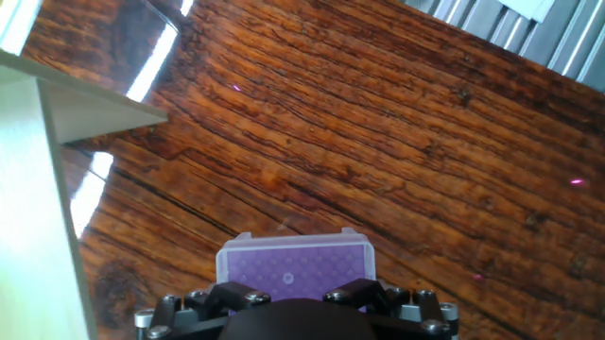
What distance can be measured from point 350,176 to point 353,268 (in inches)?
14.48

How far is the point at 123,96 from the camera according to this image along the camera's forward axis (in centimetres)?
42.3

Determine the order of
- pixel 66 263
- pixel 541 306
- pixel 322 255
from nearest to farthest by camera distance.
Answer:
pixel 322 255 < pixel 66 263 < pixel 541 306

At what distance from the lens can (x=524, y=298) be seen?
1.754ft

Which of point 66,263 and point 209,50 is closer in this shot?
point 66,263

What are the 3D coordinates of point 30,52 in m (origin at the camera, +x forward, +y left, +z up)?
(0.553, 0.355, 0.147)

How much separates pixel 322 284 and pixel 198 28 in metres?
0.457

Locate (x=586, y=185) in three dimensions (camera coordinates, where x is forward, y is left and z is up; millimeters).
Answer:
(535, -351, -24)

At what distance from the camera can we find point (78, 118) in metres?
0.433

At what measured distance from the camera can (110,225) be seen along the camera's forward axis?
0.552 metres

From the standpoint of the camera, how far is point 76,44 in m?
0.552

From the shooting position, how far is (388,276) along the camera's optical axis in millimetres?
540

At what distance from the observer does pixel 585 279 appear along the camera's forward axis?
533 millimetres

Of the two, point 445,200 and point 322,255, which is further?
point 445,200

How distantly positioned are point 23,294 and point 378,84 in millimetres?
426

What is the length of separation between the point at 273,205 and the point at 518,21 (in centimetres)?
38.8

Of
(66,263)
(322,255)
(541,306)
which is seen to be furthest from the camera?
(541,306)

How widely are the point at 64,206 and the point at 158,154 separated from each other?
265 millimetres

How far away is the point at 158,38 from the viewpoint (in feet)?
1.806

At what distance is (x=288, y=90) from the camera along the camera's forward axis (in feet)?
1.793

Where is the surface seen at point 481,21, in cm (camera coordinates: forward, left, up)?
(54.3, -22.3, 18.3)

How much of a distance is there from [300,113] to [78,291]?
33.3 centimetres

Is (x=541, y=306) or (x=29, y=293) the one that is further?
(x=541, y=306)
